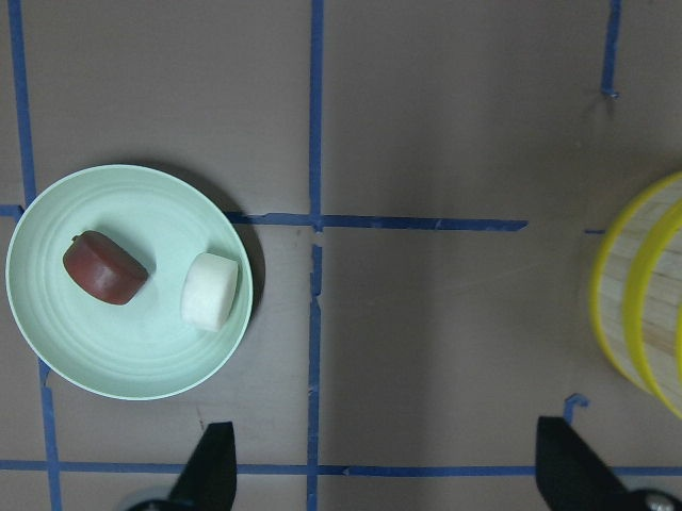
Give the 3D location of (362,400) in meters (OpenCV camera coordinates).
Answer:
(0.016, 0.136, 0.460)

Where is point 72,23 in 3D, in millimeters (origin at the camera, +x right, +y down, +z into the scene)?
(-219, -185, 393)

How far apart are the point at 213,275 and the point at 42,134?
0.19 meters

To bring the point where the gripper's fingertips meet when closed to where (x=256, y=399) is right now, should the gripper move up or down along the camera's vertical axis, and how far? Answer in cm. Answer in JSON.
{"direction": "down", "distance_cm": 7.6}

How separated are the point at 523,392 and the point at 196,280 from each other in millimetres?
314

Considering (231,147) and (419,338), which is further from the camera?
(419,338)

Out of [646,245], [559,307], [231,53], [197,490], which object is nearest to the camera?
[197,490]

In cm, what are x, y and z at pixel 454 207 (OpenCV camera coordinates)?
(9.5, -4.2, 43.0)

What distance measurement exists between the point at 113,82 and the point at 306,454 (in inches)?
14.55

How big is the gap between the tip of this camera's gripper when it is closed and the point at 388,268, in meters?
0.28

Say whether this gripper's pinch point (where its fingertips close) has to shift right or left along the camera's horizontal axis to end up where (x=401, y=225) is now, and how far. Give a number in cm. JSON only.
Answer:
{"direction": "right", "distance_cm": 3.7}

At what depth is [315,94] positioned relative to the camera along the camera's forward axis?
40.9cm

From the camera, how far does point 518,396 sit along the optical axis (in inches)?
18.25

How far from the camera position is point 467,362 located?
0.46 meters

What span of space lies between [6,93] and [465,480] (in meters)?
0.53

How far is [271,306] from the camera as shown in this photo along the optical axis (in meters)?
0.44

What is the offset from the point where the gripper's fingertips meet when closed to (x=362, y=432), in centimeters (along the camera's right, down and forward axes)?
(0.4, 11.0, 30.5)

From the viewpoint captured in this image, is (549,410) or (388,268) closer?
(388,268)

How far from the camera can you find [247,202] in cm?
42.3

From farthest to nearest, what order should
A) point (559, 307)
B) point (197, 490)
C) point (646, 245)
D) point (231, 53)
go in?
point (559, 307)
point (231, 53)
point (646, 245)
point (197, 490)

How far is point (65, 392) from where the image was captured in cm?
44.9

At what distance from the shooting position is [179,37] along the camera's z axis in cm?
39.8

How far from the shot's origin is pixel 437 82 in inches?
16.17

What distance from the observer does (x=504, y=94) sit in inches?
16.30

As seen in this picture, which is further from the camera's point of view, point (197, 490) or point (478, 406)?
point (478, 406)

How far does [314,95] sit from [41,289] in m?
0.28

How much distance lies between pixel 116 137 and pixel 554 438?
0.40 meters
